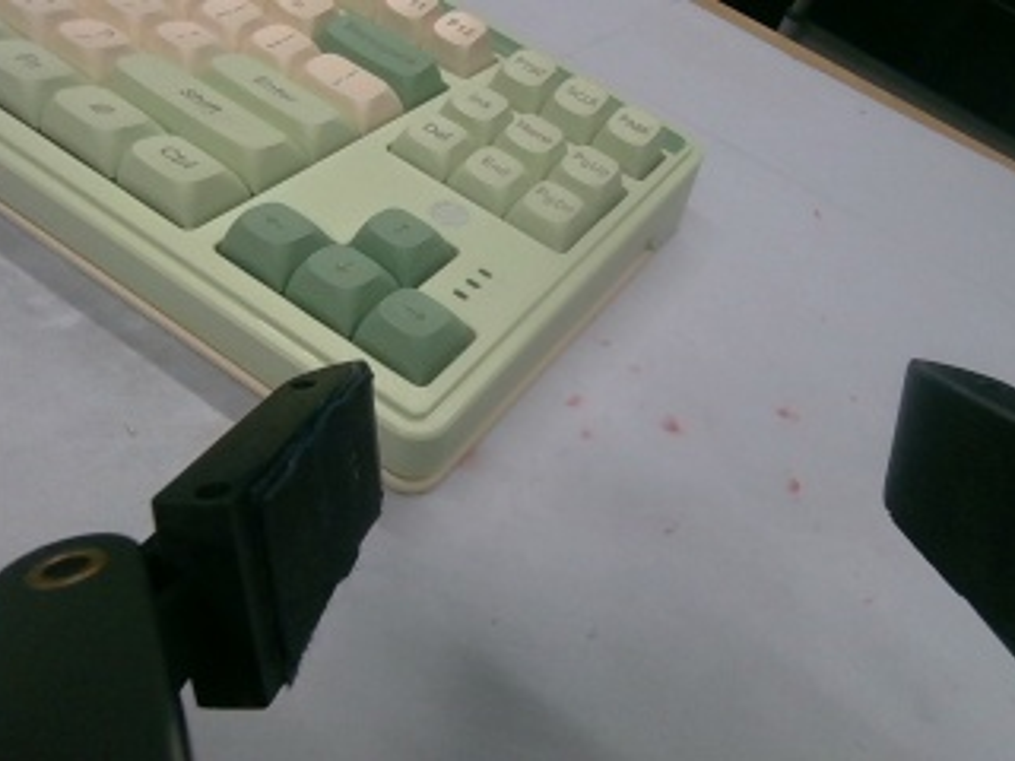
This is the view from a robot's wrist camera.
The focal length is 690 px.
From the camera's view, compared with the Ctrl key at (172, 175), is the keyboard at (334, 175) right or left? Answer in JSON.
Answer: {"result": "right"}
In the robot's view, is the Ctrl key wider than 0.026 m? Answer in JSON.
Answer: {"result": false}
